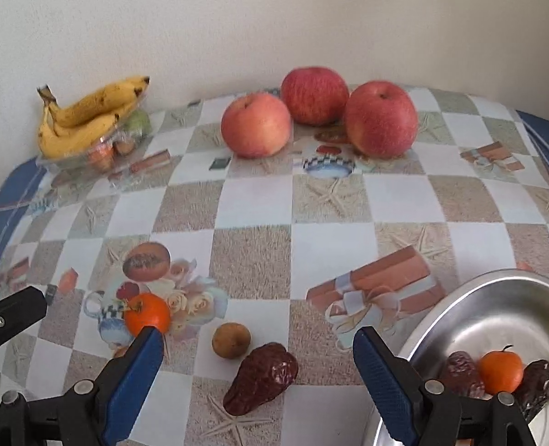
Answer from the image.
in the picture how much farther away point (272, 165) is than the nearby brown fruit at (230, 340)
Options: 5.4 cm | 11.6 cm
11.6 cm
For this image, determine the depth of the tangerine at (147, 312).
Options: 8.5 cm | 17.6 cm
17.6 cm
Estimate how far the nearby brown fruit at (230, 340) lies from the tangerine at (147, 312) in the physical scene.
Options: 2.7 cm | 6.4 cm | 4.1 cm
6.4 cm
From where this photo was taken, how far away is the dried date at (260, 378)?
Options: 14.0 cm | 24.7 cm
14.0 cm
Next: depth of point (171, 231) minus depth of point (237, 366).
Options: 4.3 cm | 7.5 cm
7.5 cm
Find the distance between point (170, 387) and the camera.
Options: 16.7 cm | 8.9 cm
16.7 cm
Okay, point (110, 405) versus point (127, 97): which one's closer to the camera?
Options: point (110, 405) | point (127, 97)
point (110, 405)
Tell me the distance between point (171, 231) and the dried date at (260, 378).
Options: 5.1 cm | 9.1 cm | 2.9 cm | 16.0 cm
16.0 cm
